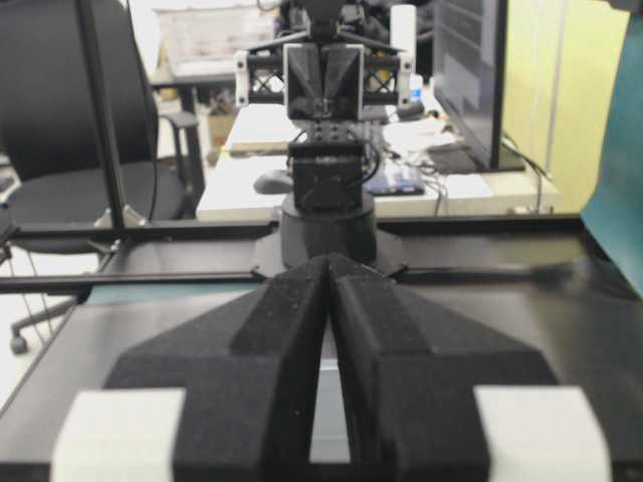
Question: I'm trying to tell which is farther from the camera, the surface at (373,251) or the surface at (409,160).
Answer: The surface at (409,160).

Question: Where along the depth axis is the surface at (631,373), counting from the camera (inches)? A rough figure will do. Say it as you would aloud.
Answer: Twenty-four inches.

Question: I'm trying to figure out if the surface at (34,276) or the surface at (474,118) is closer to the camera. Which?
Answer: The surface at (34,276).

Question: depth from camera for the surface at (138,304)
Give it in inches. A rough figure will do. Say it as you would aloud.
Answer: Twenty-nine inches.

